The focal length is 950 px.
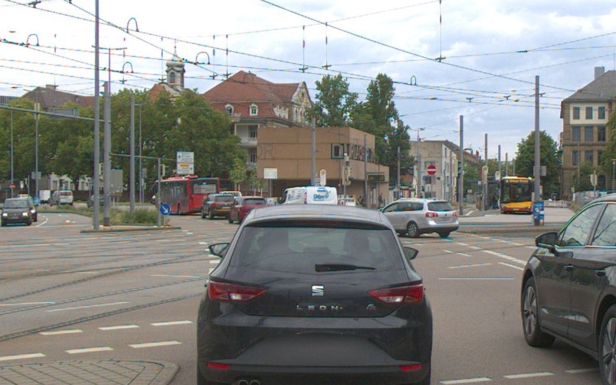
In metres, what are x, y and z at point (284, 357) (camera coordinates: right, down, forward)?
(-0.15, 1.02, 6.21)

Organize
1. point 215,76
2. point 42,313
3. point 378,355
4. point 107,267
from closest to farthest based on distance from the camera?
point 378,355 < point 42,313 < point 107,267 < point 215,76

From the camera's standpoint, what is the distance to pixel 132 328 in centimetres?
1164

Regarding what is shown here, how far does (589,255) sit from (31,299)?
31.4ft

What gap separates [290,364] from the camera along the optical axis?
624 cm

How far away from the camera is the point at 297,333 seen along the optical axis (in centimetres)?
620

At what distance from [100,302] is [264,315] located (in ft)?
29.2

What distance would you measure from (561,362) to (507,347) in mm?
1053

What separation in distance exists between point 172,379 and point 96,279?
36.7 ft

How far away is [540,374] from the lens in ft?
27.7

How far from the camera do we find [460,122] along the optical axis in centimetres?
7100

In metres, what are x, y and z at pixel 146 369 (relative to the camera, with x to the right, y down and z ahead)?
(-1.38, 1.45, 8.34)

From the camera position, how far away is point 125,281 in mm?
18025

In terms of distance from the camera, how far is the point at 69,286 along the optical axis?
17.3 meters

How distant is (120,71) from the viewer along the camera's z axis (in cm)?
3137

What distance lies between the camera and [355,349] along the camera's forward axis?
623 cm

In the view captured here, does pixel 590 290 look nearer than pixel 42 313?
Yes

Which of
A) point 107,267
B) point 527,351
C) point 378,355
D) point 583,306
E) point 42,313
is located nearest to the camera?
point 378,355

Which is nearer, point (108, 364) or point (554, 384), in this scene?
point (554, 384)

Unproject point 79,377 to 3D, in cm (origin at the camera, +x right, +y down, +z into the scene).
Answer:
(-186, 144, 800)

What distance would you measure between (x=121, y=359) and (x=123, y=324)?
3152 mm

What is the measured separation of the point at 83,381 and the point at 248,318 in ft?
6.98

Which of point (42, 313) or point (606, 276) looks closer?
point (606, 276)
